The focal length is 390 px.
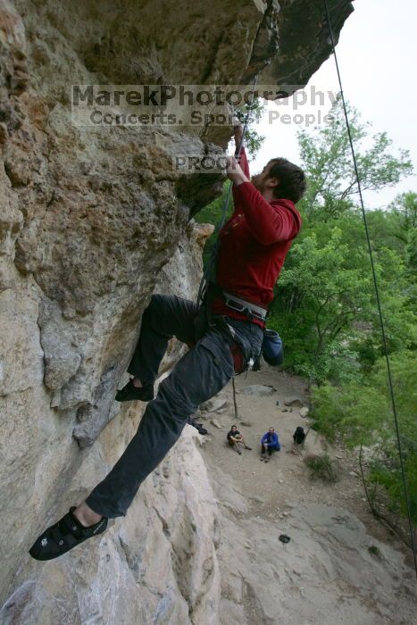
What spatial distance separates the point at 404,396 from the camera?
9812 mm

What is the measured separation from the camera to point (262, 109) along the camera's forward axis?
15008mm

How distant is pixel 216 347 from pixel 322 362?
13.4 meters

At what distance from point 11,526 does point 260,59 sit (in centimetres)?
413

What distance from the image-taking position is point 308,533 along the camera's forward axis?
9820mm

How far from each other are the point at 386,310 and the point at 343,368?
2.89 meters

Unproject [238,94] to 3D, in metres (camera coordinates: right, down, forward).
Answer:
(0.26, -1.88, 3.37)

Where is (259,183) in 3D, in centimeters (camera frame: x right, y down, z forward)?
(41, -105, 318)

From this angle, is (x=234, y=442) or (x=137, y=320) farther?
(x=234, y=442)

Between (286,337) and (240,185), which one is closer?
(240,185)

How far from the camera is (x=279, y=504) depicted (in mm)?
10789

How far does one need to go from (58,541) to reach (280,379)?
16947mm

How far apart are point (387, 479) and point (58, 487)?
964cm

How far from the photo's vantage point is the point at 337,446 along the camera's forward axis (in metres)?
14.2

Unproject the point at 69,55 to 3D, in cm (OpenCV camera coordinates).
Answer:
(-75, -138, 210)

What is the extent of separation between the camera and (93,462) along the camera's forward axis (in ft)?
12.5

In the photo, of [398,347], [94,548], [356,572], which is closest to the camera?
[94,548]

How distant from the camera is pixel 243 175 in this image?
2645 mm

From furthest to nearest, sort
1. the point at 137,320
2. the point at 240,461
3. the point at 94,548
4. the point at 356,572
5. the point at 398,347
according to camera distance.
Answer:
the point at 398,347 > the point at 240,461 > the point at 356,572 > the point at 94,548 > the point at 137,320

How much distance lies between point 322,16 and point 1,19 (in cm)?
428

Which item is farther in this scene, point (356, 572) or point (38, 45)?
point (356, 572)

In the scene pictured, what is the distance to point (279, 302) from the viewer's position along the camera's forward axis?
20156mm

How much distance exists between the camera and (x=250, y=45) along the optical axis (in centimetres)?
272
